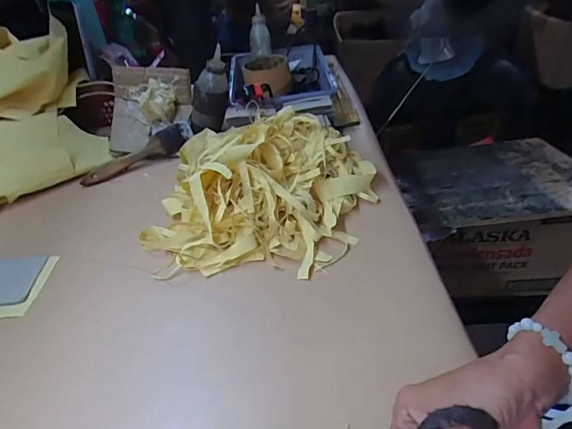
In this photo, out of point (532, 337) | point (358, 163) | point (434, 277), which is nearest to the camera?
point (532, 337)

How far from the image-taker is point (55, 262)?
1.596ft

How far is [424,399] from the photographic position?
0.865ft

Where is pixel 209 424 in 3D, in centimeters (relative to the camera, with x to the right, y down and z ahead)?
(-5.9, 16.4, 32.5)

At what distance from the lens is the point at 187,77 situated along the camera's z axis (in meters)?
0.64

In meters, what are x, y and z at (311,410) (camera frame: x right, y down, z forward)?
(0.020, 0.154, 0.330)

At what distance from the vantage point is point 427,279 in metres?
0.41

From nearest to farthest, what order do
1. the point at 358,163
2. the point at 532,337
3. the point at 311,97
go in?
the point at 532,337 → the point at 358,163 → the point at 311,97

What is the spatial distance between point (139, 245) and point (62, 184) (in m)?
0.21

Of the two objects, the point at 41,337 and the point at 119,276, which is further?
the point at 119,276

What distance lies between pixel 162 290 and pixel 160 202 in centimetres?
13.8

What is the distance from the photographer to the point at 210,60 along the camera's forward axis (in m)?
0.60

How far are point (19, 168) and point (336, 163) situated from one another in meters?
0.43

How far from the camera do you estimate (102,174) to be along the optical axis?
608 millimetres

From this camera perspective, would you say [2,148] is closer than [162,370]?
No

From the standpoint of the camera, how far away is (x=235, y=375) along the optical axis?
1.178ft

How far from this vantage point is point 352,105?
717mm

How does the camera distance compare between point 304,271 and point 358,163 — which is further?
point 358,163

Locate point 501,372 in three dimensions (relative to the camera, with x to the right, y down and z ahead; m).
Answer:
(0.127, 0.094, 0.247)

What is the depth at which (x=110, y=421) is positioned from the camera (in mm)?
335

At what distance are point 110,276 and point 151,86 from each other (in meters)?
0.32

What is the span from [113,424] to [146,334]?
0.09 metres

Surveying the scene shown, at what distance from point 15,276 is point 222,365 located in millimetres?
274
